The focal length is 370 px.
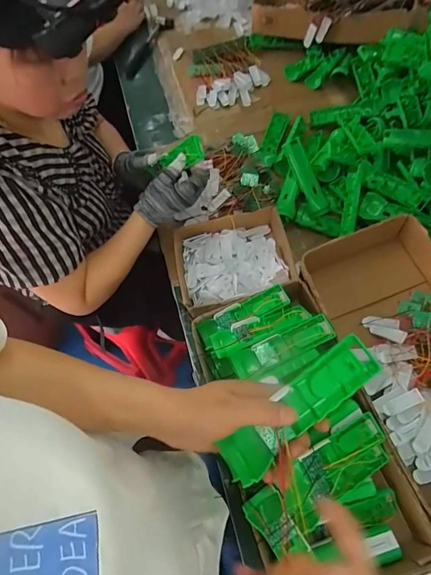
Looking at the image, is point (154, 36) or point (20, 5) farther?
point (154, 36)

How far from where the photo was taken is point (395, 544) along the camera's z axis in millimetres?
485

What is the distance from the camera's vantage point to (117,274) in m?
0.68

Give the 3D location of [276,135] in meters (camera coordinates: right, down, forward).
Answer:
(0.151, -0.375, 0.900)

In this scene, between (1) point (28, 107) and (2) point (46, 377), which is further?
(1) point (28, 107)

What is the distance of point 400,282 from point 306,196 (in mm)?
262

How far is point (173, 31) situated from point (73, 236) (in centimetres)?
91.4

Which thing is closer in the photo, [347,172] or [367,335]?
[367,335]

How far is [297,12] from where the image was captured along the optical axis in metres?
1.05

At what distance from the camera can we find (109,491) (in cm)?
22.0

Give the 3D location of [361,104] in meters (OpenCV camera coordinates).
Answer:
(0.365, -0.456, 0.906)

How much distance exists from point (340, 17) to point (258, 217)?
613mm

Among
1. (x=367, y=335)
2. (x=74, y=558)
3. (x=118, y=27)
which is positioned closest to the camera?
(x=74, y=558)

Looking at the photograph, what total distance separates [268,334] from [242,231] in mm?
279

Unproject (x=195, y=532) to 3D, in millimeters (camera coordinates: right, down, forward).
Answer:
(-20, 250, 374)

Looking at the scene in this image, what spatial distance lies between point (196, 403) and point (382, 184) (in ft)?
2.11

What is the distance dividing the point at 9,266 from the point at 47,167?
6.80 inches

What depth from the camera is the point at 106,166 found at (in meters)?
0.78

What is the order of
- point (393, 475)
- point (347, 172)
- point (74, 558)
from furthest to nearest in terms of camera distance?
point (347, 172), point (393, 475), point (74, 558)

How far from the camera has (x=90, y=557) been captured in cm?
18.9

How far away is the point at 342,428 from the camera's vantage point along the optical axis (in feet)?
1.68

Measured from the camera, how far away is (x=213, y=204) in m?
0.81

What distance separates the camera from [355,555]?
0.24m
